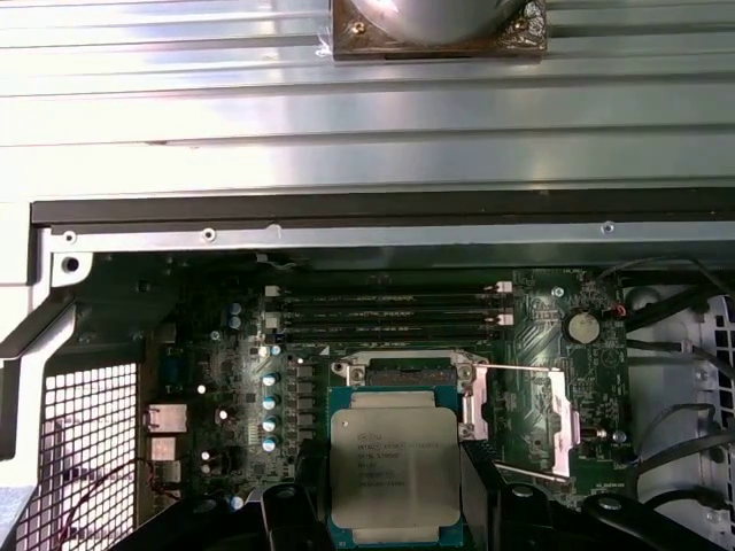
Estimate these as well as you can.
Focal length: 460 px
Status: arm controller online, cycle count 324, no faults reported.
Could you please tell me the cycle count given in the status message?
The cycle count is 324.

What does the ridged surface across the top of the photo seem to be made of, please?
Shiny silver metal

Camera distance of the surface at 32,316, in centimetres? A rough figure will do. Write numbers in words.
sixteen centimetres

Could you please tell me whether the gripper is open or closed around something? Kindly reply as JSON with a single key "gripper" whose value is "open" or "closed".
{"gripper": "closed"}

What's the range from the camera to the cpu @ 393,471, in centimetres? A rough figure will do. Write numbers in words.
fifteen centimetres

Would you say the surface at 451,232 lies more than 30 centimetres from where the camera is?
no

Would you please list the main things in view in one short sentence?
I can see a processor between gripper fingers, a green circuit board with memory slots and a coin battery, some dark cables, and a metal computer case.

